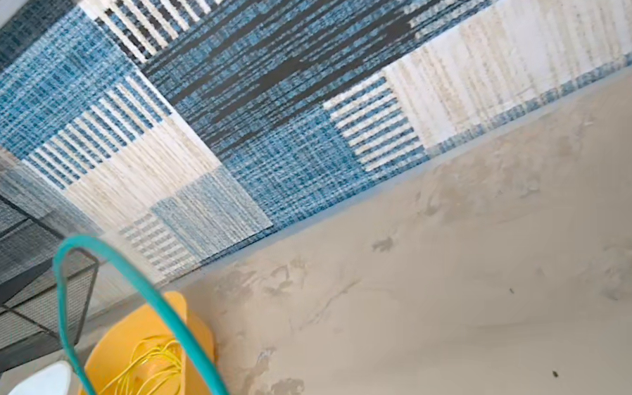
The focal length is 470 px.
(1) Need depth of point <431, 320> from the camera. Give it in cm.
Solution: 42.2 cm
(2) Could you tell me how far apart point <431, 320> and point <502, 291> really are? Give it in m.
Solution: 0.060 m
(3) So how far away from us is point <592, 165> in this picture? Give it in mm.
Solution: 434 mm
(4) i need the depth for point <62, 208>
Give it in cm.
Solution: 61.4 cm
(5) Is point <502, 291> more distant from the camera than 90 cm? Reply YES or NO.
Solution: NO
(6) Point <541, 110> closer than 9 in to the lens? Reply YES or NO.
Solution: NO
